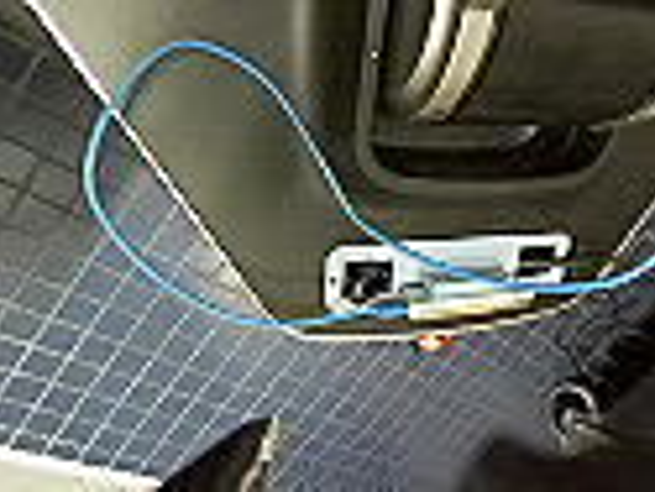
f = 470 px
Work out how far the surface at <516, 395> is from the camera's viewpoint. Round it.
Close to 106cm.
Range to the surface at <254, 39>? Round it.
That's 28cm.
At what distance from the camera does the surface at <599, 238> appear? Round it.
42cm from the camera.
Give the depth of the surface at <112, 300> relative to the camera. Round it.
Estimated at 66cm.
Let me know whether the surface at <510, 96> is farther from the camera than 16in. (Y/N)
N
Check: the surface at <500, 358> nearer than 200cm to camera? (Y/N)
Y
